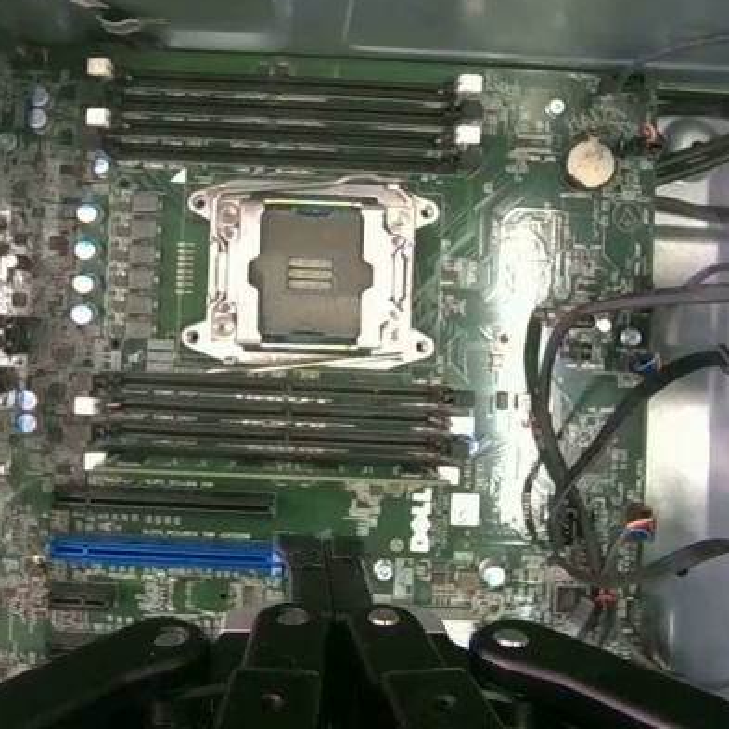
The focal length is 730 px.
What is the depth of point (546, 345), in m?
0.305
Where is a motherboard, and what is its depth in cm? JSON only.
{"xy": [249, 279], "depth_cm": 30.4}
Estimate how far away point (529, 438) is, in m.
0.305
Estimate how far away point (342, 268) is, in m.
0.304
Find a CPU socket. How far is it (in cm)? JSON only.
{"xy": [312, 260], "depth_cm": 30.5}
